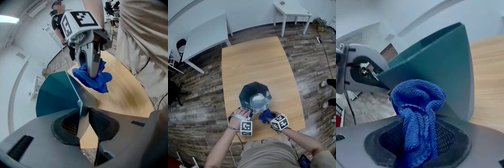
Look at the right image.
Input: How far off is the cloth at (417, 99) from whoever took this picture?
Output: Looking through the camera, the cloth at (417, 99) is about 9.7cm away.
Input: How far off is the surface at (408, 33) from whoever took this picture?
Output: Looking through the camera, the surface at (408, 33) is about 216.5cm away.
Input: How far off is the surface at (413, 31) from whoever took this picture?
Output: Looking through the camera, the surface at (413, 31) is about 206.8cm away.
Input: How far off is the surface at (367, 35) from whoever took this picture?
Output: Looking through the camera, the surface at (367, 35) is about 278.2cm away.
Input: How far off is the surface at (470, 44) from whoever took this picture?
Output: Looking through the camera, the surface at (470, 44) is about 66.8cm away.
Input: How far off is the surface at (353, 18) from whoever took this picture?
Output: Looking through the camera, the surface at (353, 18) is about 128.2cm away.
